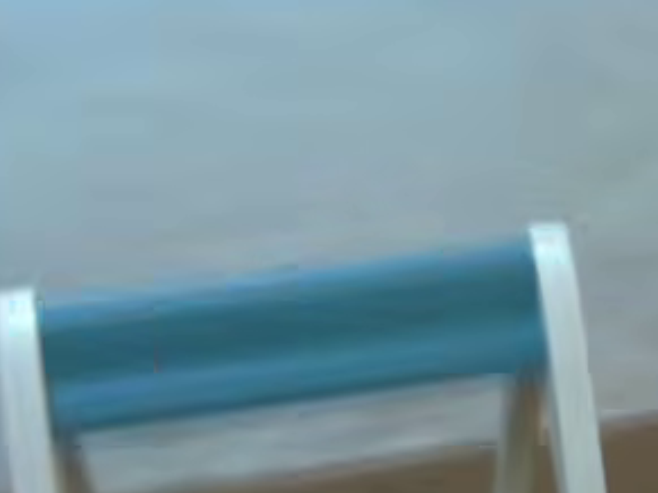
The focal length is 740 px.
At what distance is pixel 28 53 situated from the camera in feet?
2.024

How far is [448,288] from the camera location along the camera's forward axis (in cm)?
39.0

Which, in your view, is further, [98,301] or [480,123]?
[480,123]

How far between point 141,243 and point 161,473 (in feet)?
0.720

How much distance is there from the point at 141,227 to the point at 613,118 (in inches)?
17.42

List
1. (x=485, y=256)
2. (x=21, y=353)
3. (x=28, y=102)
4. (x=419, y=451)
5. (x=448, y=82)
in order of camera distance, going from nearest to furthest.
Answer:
1. (x=21, y=353)
2. (x=485, y=256)
3. (x=28, y=102)
4. (x=448, y=82)
5. (x=419, y=451)

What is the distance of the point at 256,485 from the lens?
0.698 metres

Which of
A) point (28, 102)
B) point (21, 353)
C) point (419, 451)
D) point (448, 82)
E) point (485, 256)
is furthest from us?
point (419, 451)

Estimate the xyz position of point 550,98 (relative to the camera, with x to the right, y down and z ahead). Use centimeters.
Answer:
(20.0, -13.4, 68.8)

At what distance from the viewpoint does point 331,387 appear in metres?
0.384

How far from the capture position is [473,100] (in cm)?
67.7

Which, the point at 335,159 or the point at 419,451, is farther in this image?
the point at 419,451

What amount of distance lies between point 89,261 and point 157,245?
0.201 ft

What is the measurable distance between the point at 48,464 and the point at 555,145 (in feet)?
1.720

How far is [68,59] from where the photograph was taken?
0.622 metres

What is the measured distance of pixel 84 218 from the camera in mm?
640

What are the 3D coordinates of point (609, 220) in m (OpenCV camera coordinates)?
(0.264, -0.024, 0.714)

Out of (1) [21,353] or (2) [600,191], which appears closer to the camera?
(1) [21,353]

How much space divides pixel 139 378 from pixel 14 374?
0.200 feet

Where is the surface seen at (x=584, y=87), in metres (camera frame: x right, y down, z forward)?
(0.231, -0.145, 0.691)

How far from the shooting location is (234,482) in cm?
69.4

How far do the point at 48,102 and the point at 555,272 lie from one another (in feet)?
1.469

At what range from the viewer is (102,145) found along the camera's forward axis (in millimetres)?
635
